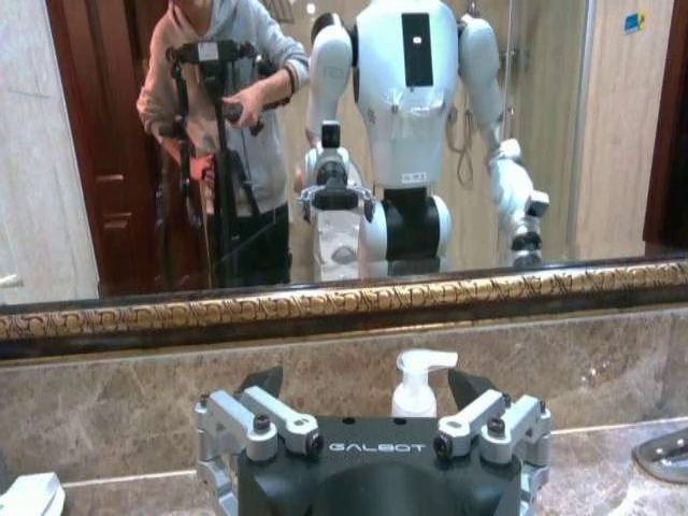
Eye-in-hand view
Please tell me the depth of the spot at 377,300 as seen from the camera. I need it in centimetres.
27.8
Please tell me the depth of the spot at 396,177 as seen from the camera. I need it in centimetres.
62.3
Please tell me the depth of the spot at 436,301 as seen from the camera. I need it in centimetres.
27.9
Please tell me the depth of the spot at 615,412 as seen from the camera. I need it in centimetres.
30.7
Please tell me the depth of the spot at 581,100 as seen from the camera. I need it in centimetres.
177.6
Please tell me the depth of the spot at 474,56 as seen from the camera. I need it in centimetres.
64.0
